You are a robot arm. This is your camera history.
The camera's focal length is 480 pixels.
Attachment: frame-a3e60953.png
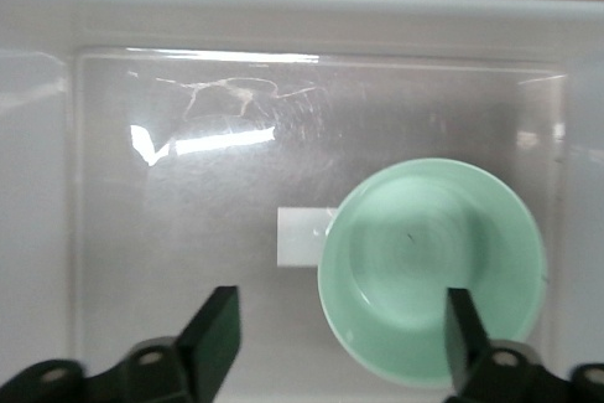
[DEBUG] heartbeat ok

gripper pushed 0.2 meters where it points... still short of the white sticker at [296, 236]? No.
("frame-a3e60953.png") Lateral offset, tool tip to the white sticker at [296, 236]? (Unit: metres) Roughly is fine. 0.03 meters left or so.
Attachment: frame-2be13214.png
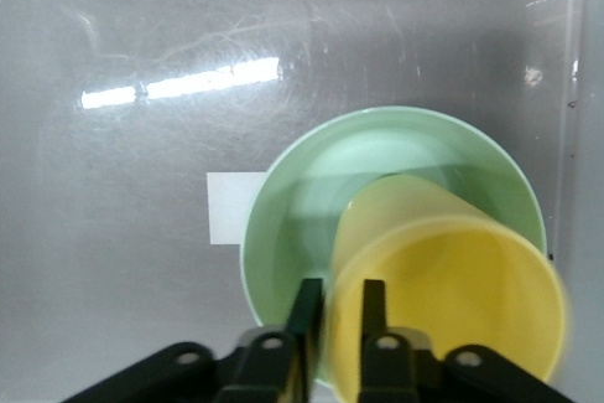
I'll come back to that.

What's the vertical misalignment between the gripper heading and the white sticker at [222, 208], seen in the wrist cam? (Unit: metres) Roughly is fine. Shift 0.03 meters up to line up.
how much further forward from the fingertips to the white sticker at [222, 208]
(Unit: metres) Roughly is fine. The white sticker at [222, 208]: 0.06 meters.
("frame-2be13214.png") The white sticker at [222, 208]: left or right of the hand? Easy: left.
